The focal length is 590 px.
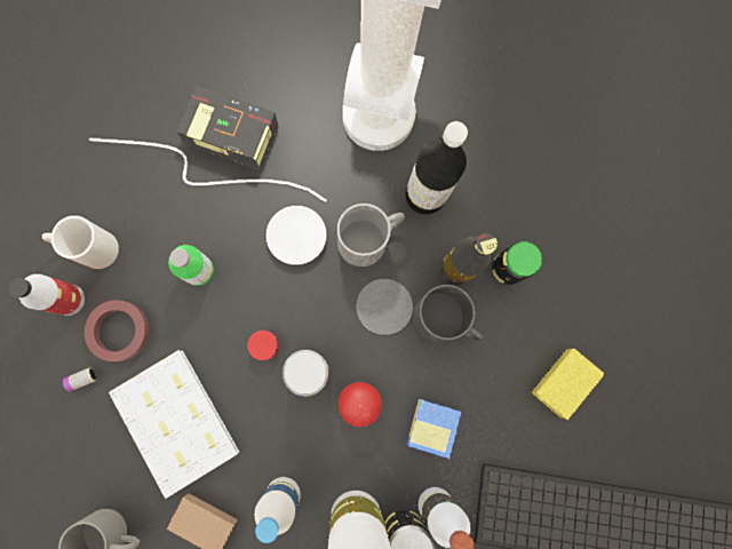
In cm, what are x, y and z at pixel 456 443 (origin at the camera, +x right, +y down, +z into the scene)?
(15.9, 29.6, 105.1)

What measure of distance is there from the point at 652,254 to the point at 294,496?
30.28 inches

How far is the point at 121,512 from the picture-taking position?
3.306 ft

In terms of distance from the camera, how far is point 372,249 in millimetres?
1094

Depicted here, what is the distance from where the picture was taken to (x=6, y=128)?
110.7cm

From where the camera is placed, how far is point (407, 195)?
3.567ft

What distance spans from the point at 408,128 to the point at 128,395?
700 mm

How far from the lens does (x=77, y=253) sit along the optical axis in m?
1.05

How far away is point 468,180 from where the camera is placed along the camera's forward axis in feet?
3.70

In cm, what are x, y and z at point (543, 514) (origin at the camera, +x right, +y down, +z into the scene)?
(30.0, 40.7, 102.5)

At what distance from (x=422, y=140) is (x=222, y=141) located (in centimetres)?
37.7

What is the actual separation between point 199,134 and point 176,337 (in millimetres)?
374

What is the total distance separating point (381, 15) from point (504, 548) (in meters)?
0.87

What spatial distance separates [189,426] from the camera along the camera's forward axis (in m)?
1.01

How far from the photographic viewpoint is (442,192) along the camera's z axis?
975mm

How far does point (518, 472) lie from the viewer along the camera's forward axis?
103.4 centimetres

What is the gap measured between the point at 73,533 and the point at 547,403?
2.726ft

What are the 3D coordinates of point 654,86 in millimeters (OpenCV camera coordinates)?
(550, -360, 1170)
